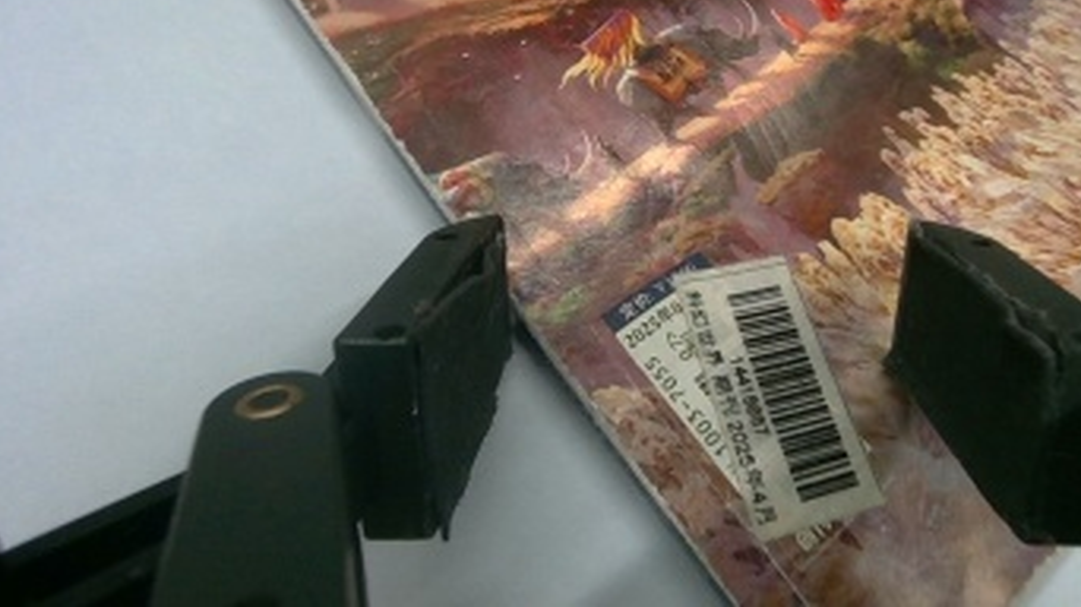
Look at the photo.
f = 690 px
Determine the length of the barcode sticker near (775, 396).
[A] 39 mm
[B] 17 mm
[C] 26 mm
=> A
